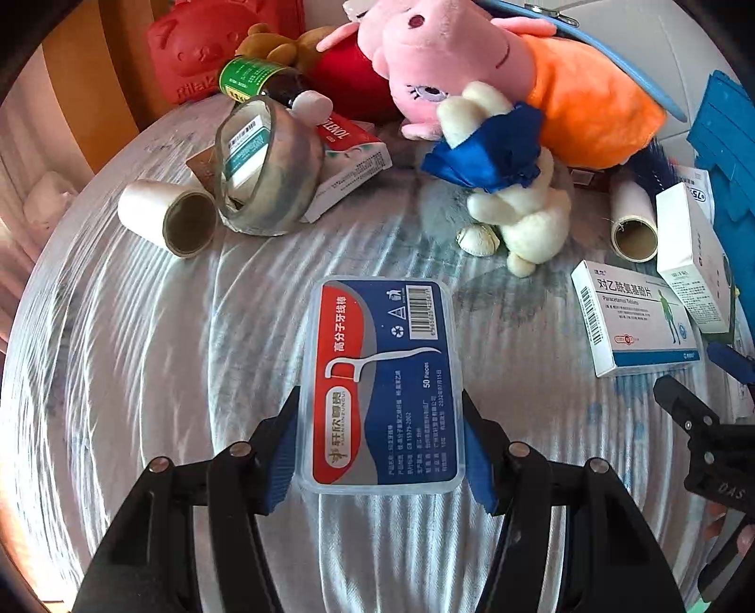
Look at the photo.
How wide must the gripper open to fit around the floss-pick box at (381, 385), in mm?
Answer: roughly 53 millimeters
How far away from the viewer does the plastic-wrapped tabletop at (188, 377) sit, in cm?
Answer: roughly 12.4 centimeters
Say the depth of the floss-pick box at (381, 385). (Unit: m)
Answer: roughly 0.088 meters
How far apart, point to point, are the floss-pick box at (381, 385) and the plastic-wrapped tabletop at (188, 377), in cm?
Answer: roughly 10.5 centimeters
